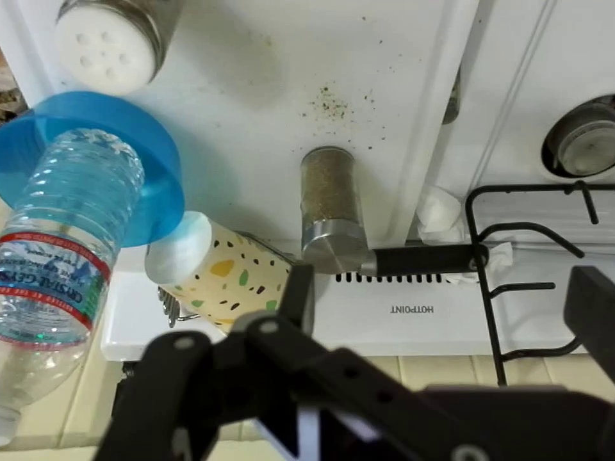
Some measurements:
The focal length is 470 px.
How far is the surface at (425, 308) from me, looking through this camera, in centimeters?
48.0
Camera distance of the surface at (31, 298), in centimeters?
25.4
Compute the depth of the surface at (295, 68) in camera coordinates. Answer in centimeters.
30.9
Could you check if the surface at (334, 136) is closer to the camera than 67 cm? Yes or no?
Yes
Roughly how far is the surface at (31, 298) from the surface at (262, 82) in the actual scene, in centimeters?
18.5
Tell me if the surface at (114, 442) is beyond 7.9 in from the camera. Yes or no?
No
